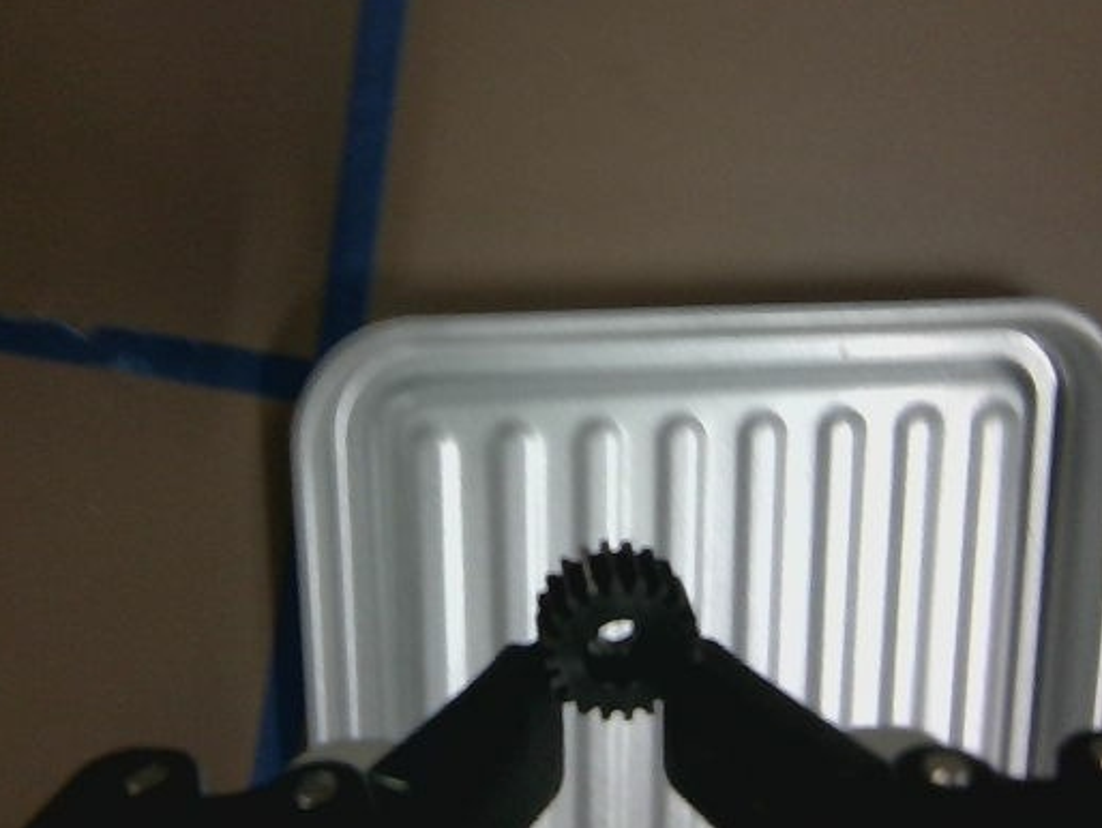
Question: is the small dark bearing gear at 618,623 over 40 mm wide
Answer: no

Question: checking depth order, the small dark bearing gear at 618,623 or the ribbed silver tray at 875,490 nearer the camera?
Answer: small dark bearing gear

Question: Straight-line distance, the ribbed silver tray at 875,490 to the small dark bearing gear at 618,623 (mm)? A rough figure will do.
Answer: 135

